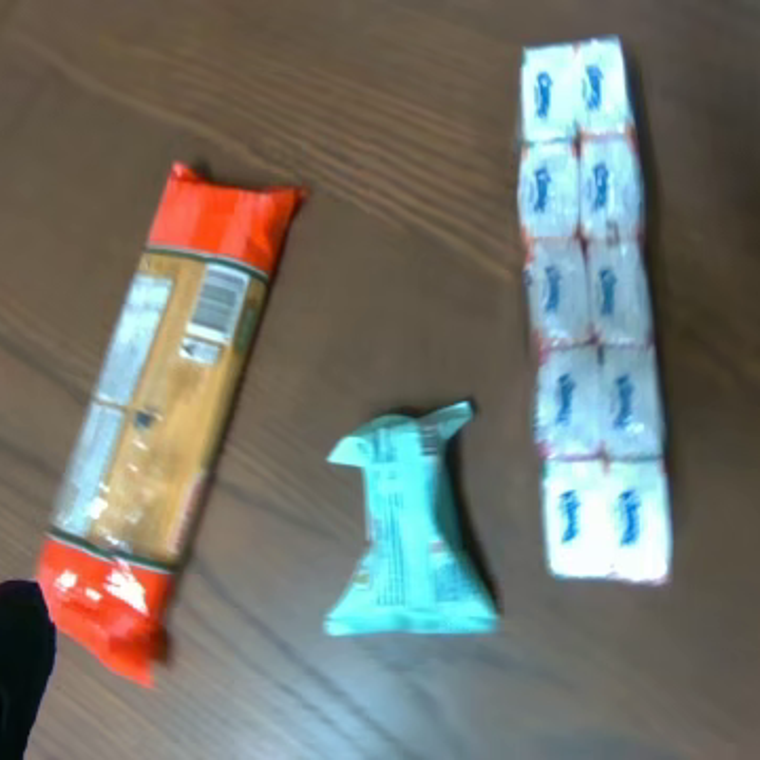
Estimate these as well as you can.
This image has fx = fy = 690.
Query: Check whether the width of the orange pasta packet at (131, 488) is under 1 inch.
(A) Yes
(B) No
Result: B
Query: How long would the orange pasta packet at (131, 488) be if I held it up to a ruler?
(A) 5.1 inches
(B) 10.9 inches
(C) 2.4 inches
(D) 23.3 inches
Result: B
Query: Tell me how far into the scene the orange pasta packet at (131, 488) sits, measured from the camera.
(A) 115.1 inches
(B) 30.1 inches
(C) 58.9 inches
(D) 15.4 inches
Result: D
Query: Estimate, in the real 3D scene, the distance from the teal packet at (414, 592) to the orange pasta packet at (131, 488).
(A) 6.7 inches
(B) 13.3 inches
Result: A
